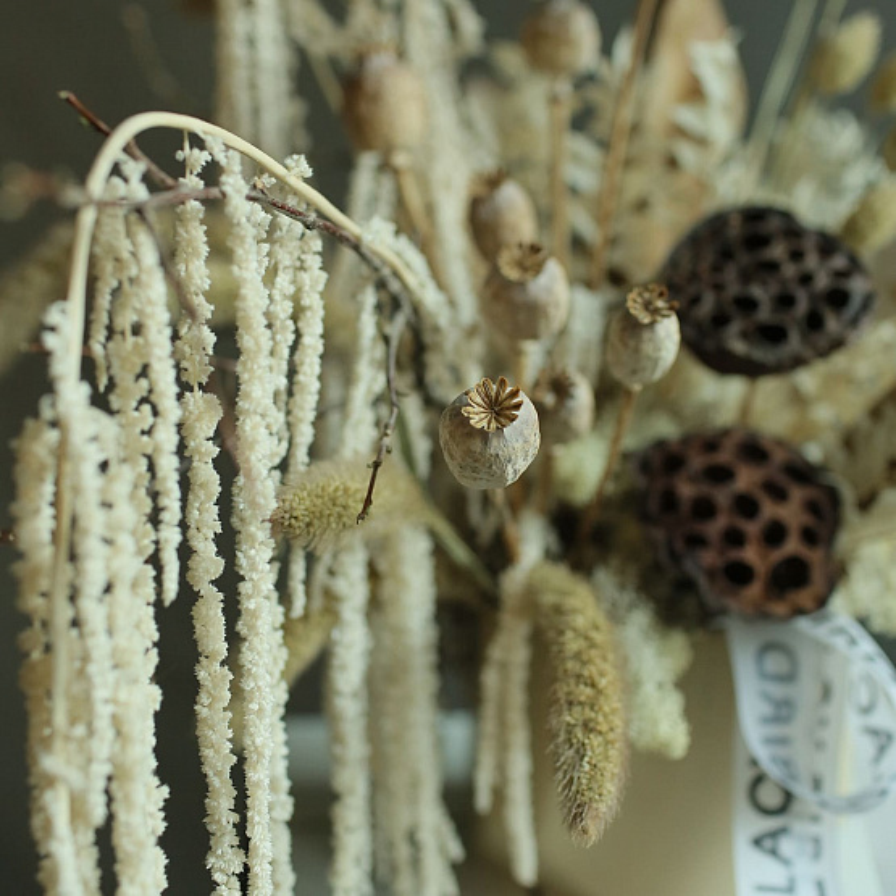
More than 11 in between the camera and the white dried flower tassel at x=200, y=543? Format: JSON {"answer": true}
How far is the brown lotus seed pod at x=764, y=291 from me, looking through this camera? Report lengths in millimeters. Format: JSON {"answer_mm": 529}
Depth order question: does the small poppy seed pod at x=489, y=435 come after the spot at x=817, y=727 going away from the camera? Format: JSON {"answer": false}
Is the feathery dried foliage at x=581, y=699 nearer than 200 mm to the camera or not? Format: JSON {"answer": false}
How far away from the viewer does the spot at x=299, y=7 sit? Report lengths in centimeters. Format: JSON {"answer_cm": 65.8}
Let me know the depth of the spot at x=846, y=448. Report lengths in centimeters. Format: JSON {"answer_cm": 61.6}
